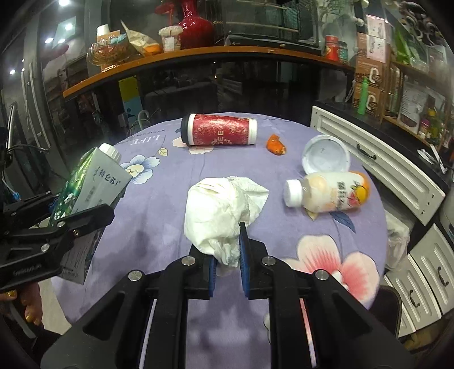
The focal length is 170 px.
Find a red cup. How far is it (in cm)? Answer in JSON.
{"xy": [220, 130], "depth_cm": 39.3}
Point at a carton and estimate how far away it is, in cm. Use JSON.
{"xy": [94, 184], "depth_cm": 10.9}
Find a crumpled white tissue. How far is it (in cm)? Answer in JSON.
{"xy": [221, 210], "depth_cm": 10.5}
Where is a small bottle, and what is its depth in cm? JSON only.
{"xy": [326, 193], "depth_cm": 21.1}
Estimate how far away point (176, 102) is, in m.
1.53
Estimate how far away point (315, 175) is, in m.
0.23
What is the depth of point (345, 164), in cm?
26.3
